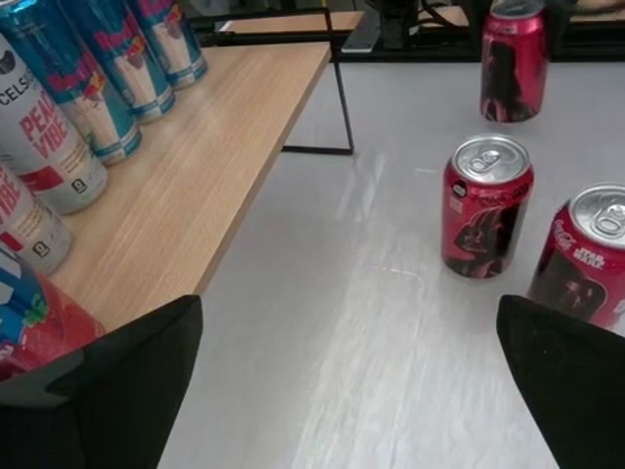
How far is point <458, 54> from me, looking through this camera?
Depth: 600 millimetres.
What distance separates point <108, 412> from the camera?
66 millimetres, roughly.
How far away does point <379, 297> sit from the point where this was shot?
I'd estimate 397 millimetres.
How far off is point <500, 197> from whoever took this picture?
Depth: 300 millimetres.
